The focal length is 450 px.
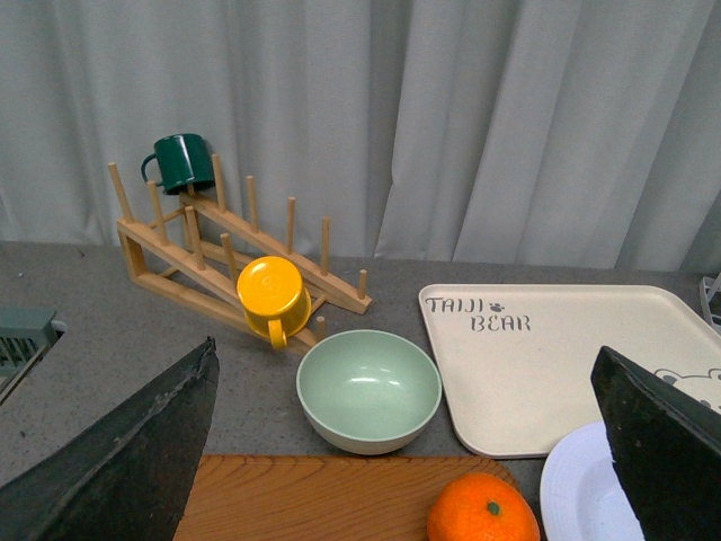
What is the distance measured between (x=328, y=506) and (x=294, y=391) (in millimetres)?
141

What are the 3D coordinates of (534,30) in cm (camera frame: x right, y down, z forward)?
(20.9, -29.4, 53.3)

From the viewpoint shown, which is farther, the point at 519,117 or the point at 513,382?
the point at 519,117

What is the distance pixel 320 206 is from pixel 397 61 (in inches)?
8.74

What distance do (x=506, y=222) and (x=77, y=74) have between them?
632 millimetres

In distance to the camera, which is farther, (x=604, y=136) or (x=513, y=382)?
(x=604, y=136)

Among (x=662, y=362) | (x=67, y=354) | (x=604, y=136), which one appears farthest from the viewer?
(x=604, y=136)

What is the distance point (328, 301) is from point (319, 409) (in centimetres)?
20.1

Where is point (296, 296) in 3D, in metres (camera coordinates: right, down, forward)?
(-0.065, 0.020, 0.460)

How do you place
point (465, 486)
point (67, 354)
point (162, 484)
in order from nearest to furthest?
point (162, 484) < point (465, 486) < point (67, 354)

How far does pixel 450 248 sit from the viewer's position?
721mm

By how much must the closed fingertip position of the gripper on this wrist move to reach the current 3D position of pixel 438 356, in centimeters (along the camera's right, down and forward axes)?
(8.3, 7.6, 43.2)

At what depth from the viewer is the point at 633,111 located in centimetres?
59.4

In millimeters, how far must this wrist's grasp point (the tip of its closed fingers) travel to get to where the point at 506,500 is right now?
264

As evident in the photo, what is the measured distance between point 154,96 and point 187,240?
0.199 metres

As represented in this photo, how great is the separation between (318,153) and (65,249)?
425 millimetres

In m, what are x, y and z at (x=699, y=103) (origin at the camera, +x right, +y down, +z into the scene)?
(0.459, -0.236, 0.604)

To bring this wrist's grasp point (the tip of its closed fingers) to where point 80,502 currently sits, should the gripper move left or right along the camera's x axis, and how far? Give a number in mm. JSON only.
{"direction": "left", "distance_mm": 47}

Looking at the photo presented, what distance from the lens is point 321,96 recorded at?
0.578m

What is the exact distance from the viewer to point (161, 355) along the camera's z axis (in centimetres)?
51.3

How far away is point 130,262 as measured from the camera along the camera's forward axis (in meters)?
0.602

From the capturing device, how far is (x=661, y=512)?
7.9cm

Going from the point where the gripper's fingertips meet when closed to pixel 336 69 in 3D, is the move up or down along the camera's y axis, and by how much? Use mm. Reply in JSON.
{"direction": "up", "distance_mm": 278}

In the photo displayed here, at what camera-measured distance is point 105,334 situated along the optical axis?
53.8 centimetres

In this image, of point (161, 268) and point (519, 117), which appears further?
point (161, 268)

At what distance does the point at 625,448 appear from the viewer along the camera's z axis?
0.087 m

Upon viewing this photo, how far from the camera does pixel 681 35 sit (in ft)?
1.788
